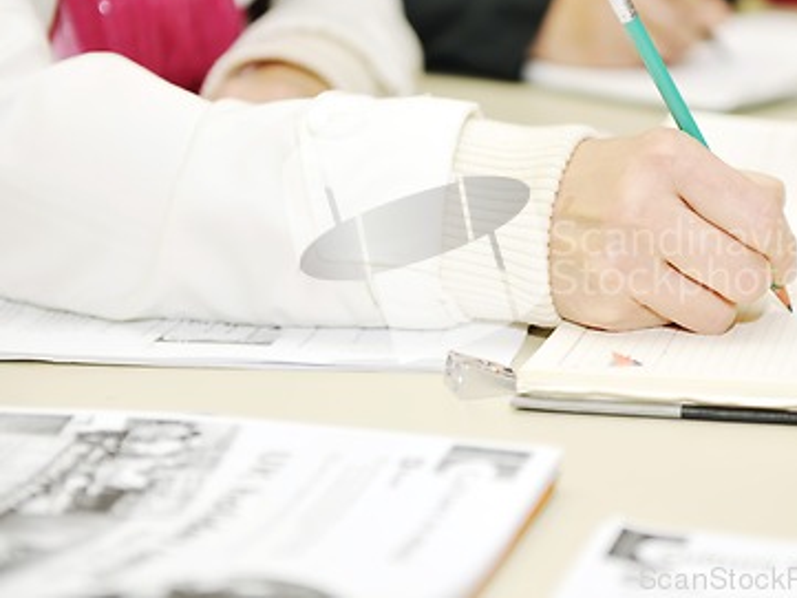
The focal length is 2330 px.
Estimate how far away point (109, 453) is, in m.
0.84
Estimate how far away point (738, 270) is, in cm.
92.9
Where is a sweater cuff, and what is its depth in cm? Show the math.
Location: (522, 239)
Edges: (500, 318), (524, 126)
Size in pixels = √((524 − 500)² + (318 − 126)²) = 193 px
Actual size ≈ 8.0 cm
Depth = focal length × actual size ÷ size in pixels = 2330 × 8.0 ÷ 193 = 96.6 cm
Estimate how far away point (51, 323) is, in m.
1.00
